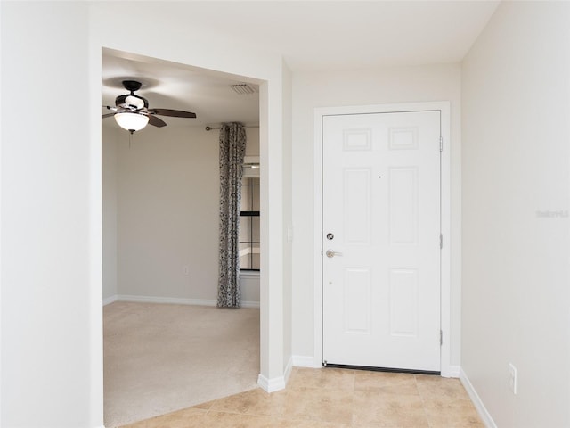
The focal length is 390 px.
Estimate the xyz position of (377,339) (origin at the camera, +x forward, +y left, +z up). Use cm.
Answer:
(312, -74, -101)

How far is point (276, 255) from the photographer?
9.30ft

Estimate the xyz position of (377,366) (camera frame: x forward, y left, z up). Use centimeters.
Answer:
(312, -74, -123)

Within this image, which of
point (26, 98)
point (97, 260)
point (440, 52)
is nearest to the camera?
point (26, 98)

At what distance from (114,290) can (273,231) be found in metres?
3.87

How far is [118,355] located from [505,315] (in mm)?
3135

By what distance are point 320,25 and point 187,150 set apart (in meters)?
3.50

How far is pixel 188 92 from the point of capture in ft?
12.6

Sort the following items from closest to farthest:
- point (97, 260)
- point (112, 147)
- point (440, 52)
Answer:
1. point (97, 260)
2. point (440, 52)
3. point (112, 147)

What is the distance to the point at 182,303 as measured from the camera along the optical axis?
5523 millimetres

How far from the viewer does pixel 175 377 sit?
119 inches

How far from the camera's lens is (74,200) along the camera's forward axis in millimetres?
2020

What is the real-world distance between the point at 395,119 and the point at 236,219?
109 inches

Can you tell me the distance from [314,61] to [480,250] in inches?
70.5

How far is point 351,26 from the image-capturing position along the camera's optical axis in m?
2.40

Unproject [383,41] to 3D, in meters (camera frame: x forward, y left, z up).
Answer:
(2.61, -0.66, 1.16)

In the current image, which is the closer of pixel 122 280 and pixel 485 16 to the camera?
pixel 485 16

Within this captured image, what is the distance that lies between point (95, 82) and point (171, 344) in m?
2.63

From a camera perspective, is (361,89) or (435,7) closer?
(435,7)

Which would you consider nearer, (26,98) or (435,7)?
(26,98)

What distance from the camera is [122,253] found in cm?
571

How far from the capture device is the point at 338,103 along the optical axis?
3166 mm

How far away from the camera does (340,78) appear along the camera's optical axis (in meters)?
3.16
